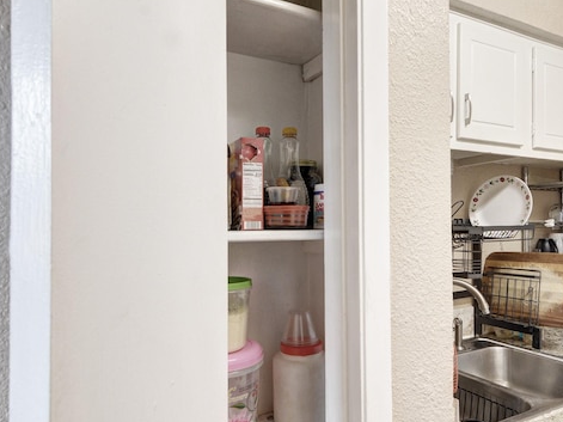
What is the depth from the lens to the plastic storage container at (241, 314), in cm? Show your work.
Edge pixels: (239, 276), (239, 350)
Physical size across the line of sight ≈ 13.5 cm
Size in the image = 350 - 276 = 74 px
Focal length ≈ 400 px
Depth = focal length · physical size / size in the image = 400 · 13.5 / 74 = 73.0 cm
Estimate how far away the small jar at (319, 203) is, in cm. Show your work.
Edge pixels: (319, 183), (318, 229)
Physical size across the line of sight ≈ 8.6 cm
Size in the image = √((319 - 318)² + (229 - 183)²) = 46 px
Depth = focal length · physical size / size in the image = 400 · 8.6 / 46 = 74.8 cm
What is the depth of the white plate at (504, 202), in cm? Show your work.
Edge pixels: (468, 206), (532, 206)
Physical size across the line of sight ≈ 27.5 cm
Size in the image = 532 - 468 = 64 px
Depth = focal length · physical size / size in the image = 400 · 27.5 / 64 = 171.9 cm
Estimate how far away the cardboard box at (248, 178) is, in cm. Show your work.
Edge pixels: (247, 137), (245, 230)
Physical size across the line of sight ≈ 16.8 cm
Size in the image = √((247 - 245)² + (230 - 137)²) = 93 px
Depth = focal length · physical size / size in the image = 400 · 16.8 / 93 = 72.3 cm
